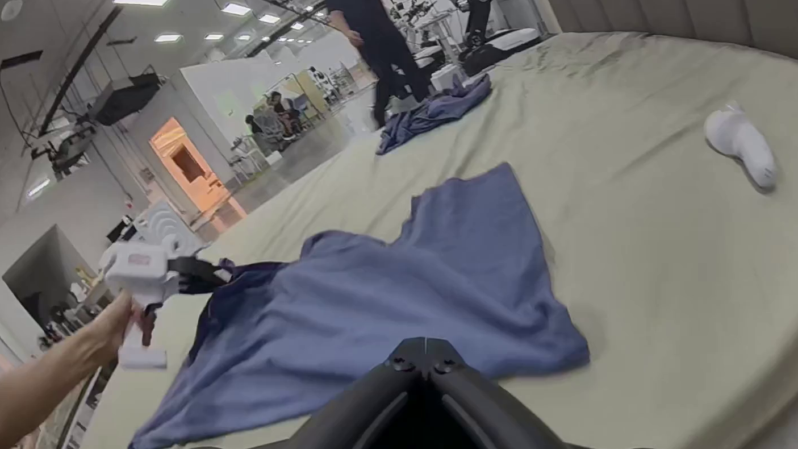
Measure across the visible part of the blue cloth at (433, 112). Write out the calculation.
Physical size ≈ 33.0 cm
Opposite edges: (381, 137), (491, 85)
Size in pixels = sqrt((491 - 381)^2 + (137 - 85)^2) = 122 px
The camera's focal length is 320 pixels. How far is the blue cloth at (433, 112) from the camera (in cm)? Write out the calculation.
Depth = focal length * physical size / size in pixels = 320 * 33.0 / 122 = 86.6 cm
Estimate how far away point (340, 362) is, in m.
0.287
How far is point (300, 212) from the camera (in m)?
0.805
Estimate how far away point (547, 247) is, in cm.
30.6
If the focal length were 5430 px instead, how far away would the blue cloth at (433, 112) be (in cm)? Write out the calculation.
Depth = focal length * physical size / size in pixels = 5430 * 33.0 / 122 = 1468.8 cm
